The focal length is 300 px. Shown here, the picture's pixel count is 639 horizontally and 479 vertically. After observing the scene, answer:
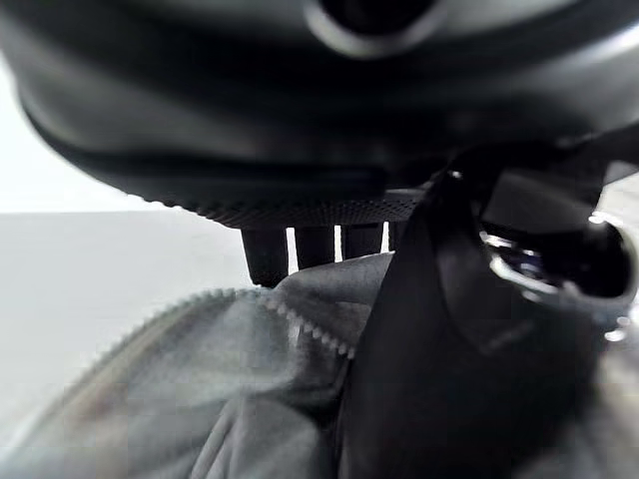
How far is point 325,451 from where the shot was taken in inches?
3.64

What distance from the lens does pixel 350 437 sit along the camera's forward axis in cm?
8.5

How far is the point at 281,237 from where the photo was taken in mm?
126

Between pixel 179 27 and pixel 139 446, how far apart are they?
155 millimetres

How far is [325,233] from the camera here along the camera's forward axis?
122mm

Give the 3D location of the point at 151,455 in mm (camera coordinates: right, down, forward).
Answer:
(-76, 84, 125)

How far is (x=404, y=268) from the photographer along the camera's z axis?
0.073 metres

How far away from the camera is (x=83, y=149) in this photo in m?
0.062

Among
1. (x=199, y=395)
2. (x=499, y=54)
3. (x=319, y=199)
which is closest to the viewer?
(x=499, y=54)

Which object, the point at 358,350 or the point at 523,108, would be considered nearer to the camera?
the point at 523,108

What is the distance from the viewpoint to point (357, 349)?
91mm

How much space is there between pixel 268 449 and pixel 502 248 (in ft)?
0.292

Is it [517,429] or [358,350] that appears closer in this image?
[517,429]

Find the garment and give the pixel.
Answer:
(229,400)

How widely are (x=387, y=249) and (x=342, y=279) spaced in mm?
23

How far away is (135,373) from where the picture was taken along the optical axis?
0.148 metres

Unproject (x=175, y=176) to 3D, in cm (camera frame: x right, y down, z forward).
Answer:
(-3.3, -1.6, 6.4)
